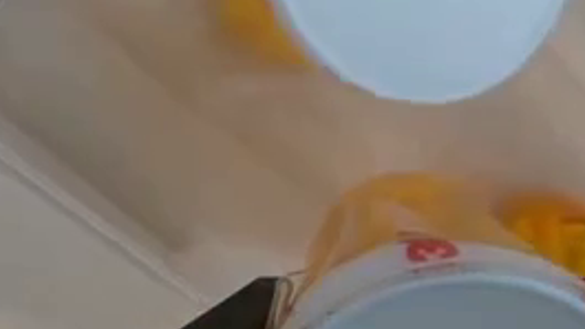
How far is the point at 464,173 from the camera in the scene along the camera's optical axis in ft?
0.61

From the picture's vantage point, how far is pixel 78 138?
16.5cm

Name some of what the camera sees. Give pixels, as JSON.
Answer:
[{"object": "clear bin", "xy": [45, 91]}]

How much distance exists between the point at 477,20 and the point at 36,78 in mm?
98

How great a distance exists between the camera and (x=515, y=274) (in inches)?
2.77

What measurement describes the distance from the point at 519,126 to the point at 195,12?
0.09m

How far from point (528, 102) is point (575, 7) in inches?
1.12

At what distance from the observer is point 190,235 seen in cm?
17.3

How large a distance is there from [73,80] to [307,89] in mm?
53

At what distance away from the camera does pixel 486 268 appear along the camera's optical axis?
72mm

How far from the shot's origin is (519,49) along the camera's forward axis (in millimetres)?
117

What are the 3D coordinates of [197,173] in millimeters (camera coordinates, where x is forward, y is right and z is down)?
(172, -22, 2)

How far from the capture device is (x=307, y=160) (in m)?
0.18

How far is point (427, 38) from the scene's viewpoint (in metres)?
0.11

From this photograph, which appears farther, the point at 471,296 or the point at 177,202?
the point at 177,202

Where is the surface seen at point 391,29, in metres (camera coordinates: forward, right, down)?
(0.110, 0.015, -0.021)

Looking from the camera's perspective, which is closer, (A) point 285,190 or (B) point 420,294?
(B) point 420,294
